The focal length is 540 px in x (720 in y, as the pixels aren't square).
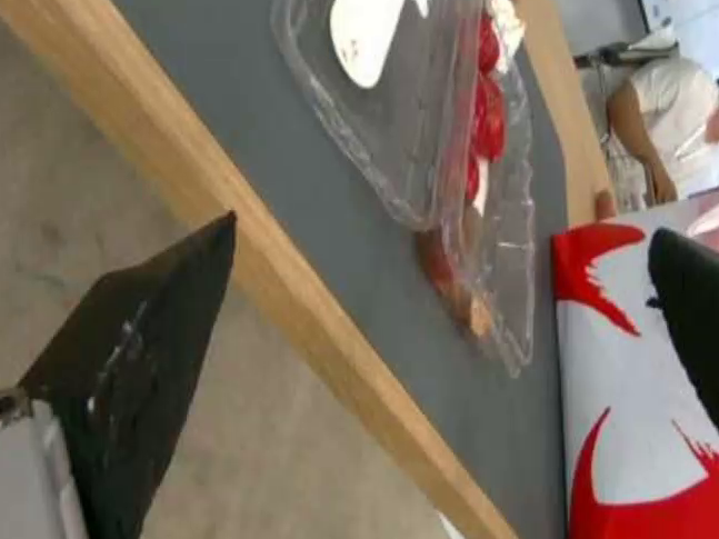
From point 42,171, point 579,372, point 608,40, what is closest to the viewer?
point 579,372

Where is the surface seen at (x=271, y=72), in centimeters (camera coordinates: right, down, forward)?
(-3.4, -5.8, 21.3)

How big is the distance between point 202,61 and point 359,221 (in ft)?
0.288

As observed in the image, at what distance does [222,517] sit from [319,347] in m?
0.922

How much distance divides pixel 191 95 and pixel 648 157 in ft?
6.609

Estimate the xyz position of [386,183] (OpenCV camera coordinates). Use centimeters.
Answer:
(1.3, -3.0, 25.0)

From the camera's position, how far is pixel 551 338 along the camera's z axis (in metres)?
0.450

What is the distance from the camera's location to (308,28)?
236mm

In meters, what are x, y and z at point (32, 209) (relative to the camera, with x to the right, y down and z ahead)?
(-0.507, -0.071, 0.876)

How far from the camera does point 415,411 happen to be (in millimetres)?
258

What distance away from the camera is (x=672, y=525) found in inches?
12.86

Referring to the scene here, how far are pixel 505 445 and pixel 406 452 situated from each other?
9.5 centimetres

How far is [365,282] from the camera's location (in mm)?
240

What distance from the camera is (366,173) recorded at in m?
0.246

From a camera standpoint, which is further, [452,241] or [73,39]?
[452,241]

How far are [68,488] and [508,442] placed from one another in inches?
11.90

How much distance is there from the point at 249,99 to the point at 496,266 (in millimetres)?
199

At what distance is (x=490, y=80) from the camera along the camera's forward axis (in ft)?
1.178

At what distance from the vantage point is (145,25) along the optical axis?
0.551 feet

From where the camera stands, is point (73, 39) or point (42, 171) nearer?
point (73, 39)

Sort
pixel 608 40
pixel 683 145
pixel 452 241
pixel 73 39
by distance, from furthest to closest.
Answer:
pixel 608 40
pixel 683 145
pixel 452 241
pixel 73 39

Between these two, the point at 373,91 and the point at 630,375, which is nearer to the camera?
the point at 373,91

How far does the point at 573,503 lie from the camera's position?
0.385 m
